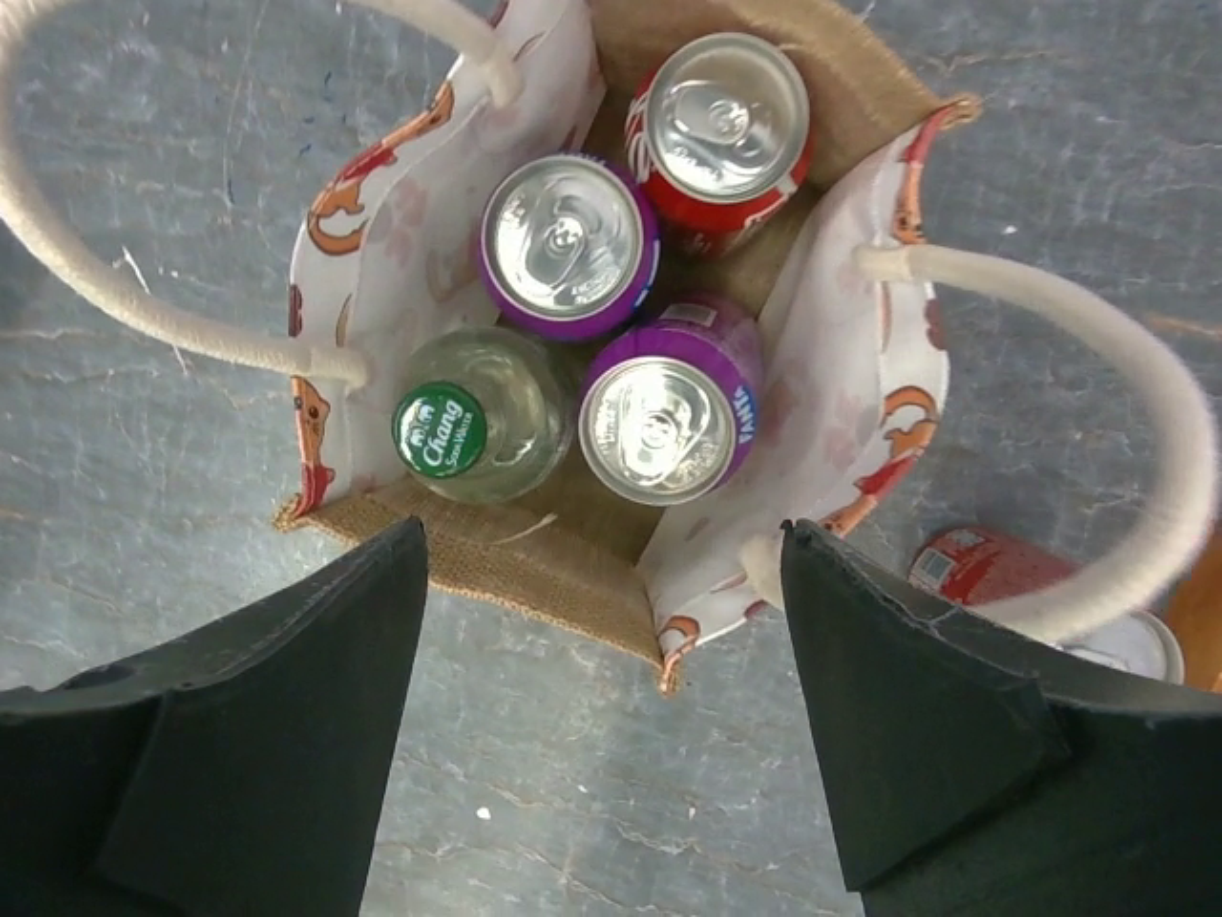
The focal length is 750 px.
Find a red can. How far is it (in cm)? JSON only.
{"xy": [718, 123], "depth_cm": 24.4}
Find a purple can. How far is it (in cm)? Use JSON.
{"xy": [569, 249], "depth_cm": 24.9}
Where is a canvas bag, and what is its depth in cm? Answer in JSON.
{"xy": [350, 295], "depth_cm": 24.2}
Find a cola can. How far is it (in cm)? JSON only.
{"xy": [974, 564], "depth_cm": 31.9}
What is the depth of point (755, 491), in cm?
30.1
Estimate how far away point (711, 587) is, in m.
0.244
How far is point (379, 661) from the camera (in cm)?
11.9
